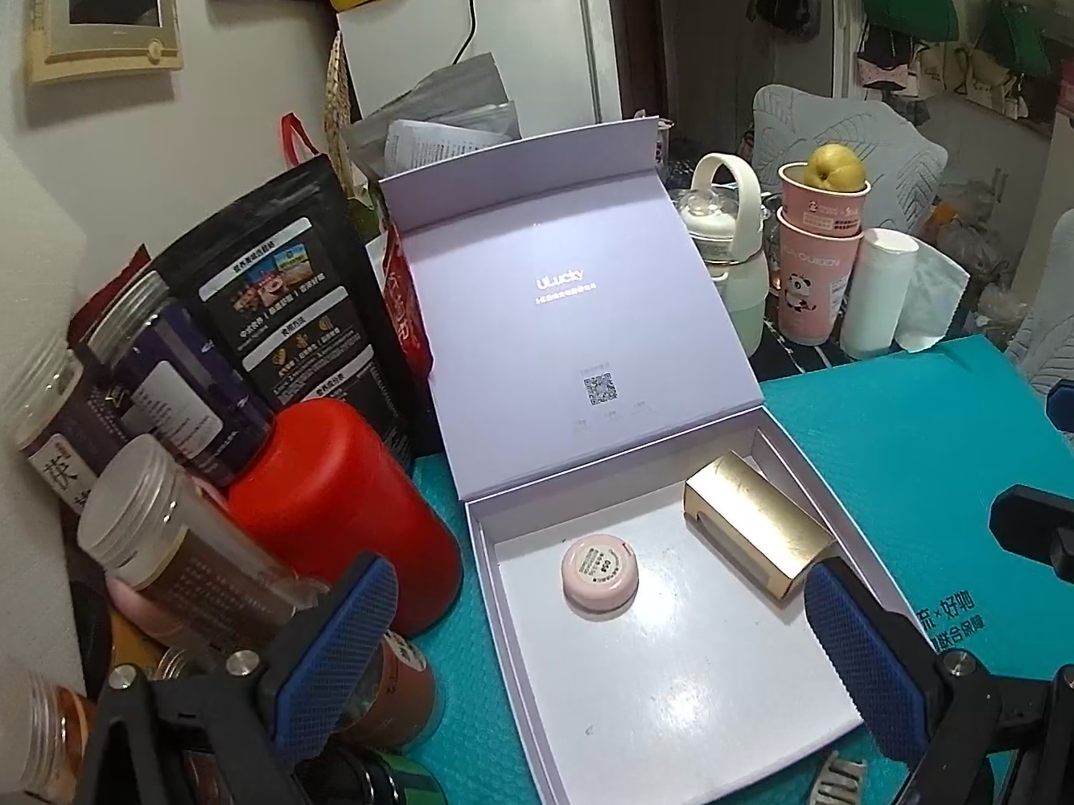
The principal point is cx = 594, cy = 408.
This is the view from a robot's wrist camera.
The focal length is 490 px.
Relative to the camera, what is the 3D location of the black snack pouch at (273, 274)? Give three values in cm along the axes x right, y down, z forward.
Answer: (-20.4, -8.9, 25.6)
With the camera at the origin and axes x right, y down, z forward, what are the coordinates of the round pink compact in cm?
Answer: (0.2, 9.8, 30.4)
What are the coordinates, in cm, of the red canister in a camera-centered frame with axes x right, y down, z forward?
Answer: (-13.5, 4.0, 21.6)
